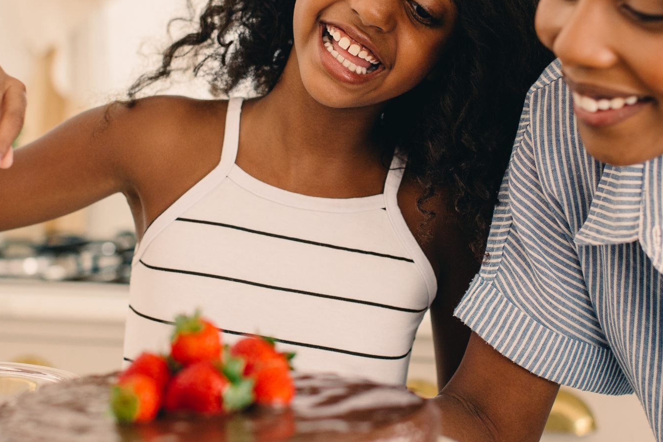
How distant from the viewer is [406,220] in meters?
1.50

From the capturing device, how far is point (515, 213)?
48.8 inches

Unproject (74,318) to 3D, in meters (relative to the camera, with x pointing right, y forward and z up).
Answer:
(-0.50, 2.18, -0.19)

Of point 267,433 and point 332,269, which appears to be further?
point 332,269

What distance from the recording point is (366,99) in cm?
139

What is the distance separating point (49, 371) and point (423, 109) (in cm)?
67

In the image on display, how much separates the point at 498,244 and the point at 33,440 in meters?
0.67

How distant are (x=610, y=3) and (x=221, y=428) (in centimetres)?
46

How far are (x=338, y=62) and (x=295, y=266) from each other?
291mm

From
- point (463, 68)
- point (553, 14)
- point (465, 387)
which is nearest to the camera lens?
point (553, 14)

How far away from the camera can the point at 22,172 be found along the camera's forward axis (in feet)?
4.92

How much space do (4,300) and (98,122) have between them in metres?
0.79

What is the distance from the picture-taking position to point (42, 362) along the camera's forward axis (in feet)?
7.27

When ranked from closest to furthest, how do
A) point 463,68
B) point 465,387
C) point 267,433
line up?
point 267,433, point 465,387, point 463,68

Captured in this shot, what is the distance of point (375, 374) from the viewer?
1479 mm

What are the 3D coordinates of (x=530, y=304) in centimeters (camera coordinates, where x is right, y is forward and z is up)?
(22, 121, -9)

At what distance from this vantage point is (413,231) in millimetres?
1491

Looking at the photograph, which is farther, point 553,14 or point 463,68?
point 463,68

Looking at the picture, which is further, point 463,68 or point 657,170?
point 463,68

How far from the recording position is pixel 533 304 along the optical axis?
1217 mm

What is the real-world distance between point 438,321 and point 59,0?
1.66 m

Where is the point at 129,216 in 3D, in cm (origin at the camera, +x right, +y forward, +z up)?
(-53, 292, 1)

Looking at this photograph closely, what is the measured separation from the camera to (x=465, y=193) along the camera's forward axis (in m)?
1.41
